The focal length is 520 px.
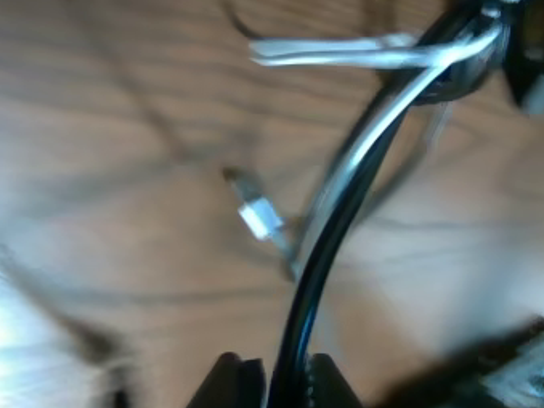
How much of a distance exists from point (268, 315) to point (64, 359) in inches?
3.98

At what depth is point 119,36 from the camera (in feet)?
0.537

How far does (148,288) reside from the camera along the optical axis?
0.686 ft

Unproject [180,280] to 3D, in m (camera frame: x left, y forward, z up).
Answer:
(0.038, 0.218, -0.032)

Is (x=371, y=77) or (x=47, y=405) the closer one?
(x=47, y=405)

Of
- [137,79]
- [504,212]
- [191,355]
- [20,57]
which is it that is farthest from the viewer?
[504,212]

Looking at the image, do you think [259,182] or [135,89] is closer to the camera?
[135,89]

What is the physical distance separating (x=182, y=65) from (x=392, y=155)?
13.7 cm

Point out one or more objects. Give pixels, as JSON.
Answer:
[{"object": "shorter thin white cord", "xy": [377, 126]}, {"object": "long thin black cord", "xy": [320, 262]}]

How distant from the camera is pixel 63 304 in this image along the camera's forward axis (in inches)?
7.40

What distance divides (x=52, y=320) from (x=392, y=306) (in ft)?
0.718

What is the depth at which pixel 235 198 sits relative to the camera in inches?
8.63

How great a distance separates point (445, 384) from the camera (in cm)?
43.0

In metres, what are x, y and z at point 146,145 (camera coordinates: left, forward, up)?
(0.044, 0.184, 0.021)

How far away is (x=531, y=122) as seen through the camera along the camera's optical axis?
0.368 m

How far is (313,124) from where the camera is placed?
9.14 inches

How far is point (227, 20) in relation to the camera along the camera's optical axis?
0.185 meters
